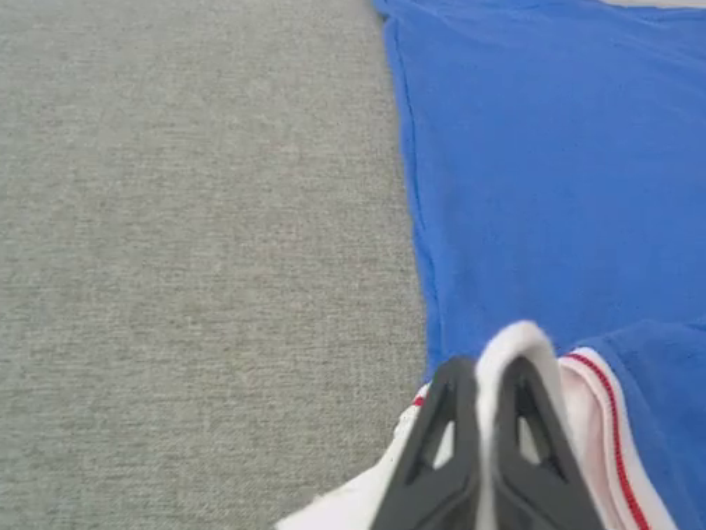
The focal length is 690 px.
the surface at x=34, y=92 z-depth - 12.7 in
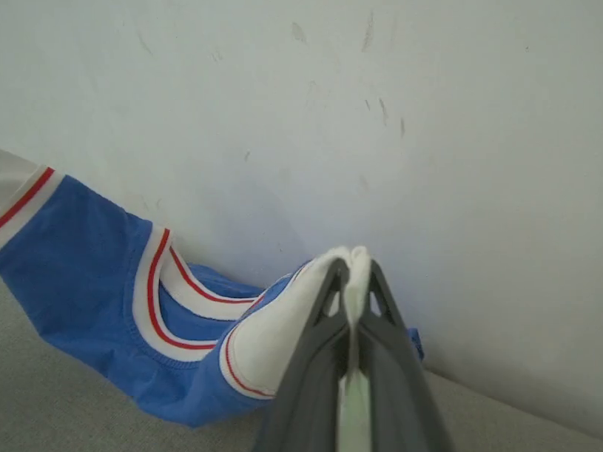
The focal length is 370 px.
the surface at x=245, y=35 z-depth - 13.2 in
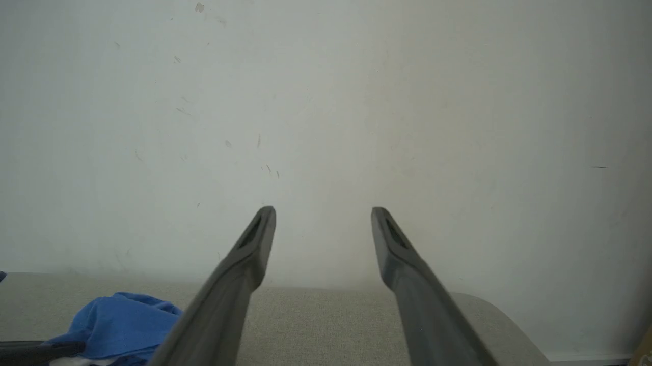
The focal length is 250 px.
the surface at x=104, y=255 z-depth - 23.5 in
